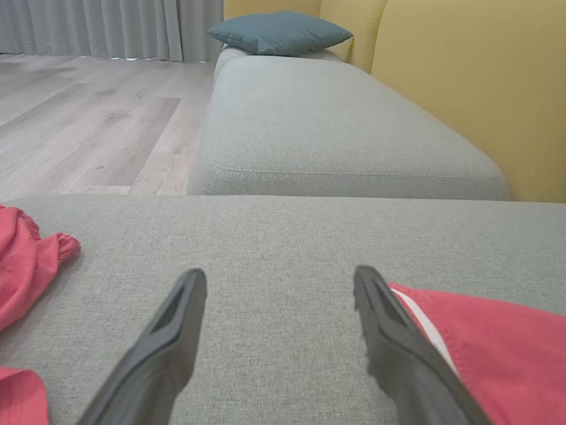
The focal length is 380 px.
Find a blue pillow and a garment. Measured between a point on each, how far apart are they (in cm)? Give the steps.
Blue pillow: pixel (278, 31), depth ≈ 153.4 cm
Garment: pixel (554, 400), depth ≈ 17.6 cm
Difference in the image plane ≈ 97.3 cm
Depth difference = 153.4 − 17.6 = 135.8 cm
Straight-line distance = √(difference in the image plane² + depth difference²) = √(97.3² + 135.8²) = 167.1 cm
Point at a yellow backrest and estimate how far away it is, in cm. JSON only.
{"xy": [554, 68], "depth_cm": 61.0}
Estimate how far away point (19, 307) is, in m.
0.243
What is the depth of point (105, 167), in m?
1.358
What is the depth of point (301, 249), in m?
0.331
